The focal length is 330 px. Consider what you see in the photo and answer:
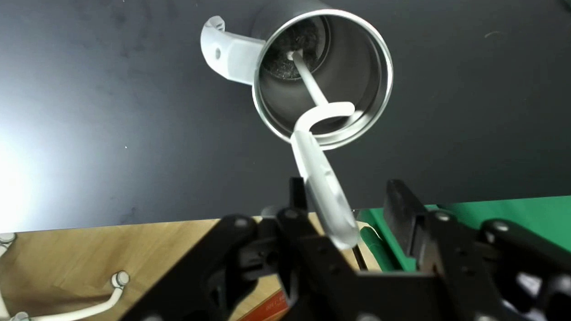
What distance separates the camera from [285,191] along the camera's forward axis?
1.649 ft

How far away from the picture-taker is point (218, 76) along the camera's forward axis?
16.59 inches

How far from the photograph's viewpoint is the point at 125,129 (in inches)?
17.47

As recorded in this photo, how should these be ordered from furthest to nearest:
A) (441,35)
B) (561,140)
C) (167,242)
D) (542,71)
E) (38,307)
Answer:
(38,307) → (167,242) → (561,140) → (542,71) → (441,35)

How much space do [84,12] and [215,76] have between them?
15.7 centimetres

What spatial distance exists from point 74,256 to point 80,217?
3.846 feet

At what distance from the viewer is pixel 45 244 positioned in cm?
141.1

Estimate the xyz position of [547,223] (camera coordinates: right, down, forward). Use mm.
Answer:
(470, 114, 597)

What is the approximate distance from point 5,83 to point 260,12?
321 mm

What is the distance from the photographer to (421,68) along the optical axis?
1.426 feet

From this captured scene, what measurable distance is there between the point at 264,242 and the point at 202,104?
0.350 metres

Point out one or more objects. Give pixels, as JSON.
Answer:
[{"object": "bottle brush", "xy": [323, 180]}, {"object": "flask", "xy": [356, 64]}]

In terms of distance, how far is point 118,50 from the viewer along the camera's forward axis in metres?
0.400

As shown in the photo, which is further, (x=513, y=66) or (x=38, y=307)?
(x=38, y=307)

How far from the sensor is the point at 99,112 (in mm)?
432

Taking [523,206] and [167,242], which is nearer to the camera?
[523,206]

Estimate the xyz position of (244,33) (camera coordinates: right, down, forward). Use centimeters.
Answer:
(-4.9, -15.2, 40.1)

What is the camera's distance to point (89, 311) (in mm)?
1338
